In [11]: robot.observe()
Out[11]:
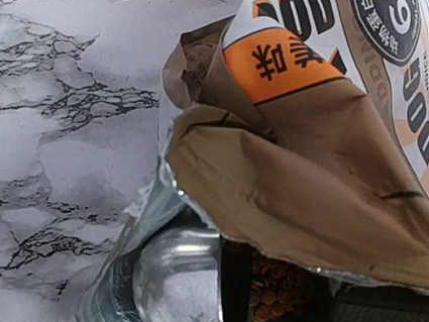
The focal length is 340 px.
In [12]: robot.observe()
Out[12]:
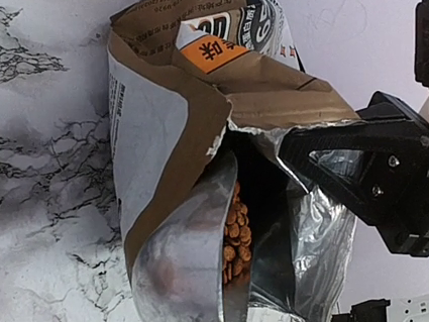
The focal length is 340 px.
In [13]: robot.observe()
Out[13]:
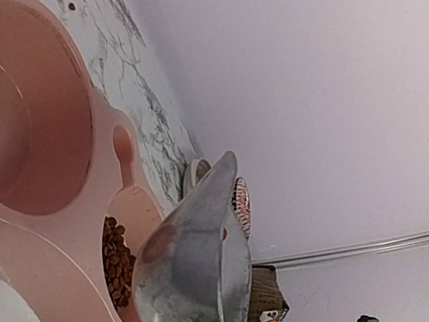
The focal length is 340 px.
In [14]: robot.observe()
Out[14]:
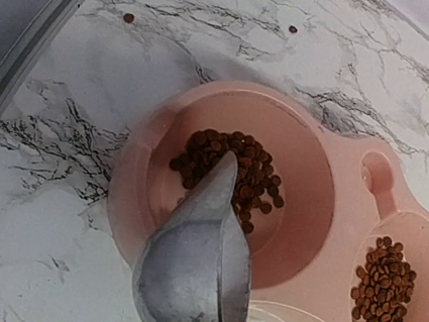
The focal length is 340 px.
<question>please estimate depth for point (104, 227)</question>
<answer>21.6 cm</answer>
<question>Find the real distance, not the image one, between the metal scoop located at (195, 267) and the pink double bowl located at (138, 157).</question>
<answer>10.1 cm</answer>
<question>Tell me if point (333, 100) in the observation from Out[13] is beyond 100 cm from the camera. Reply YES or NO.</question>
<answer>NO</answer>
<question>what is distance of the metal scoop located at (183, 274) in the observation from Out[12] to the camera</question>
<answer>9.6 cm</answer>
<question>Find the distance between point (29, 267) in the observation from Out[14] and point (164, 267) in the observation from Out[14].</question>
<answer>14.7 cm</answer>
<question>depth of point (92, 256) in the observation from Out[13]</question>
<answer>19.1 cm</answer>
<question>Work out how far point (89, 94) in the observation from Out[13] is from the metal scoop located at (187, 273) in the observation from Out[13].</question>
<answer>17.1 cm</answer>
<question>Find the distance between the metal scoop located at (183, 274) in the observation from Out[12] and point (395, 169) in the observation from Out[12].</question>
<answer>13.8 cm</answer>
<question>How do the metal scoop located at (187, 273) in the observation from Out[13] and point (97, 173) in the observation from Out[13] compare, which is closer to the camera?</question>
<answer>the metal scoop located at (187, 273) in the observation from Out[13]</answer>
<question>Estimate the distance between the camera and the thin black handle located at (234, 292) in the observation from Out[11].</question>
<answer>9.5 cm</answer>
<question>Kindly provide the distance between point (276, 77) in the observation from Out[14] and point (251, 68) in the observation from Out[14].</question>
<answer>2.4 cm</answer>
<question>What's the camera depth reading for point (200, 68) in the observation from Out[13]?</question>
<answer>58.3 cm</answer>
